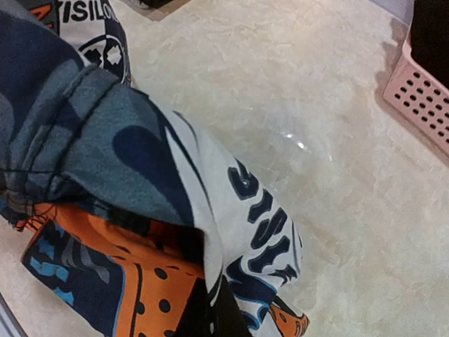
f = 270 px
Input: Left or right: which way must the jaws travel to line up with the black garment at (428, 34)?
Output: Right
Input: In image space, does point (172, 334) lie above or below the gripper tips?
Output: Below
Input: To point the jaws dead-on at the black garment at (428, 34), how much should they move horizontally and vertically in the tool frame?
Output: Right by 22.7 cm, then up by 11.4 cm
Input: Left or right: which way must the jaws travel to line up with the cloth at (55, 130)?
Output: Left
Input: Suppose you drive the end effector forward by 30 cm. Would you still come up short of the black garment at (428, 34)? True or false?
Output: False
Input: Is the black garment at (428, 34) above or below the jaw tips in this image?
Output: Above
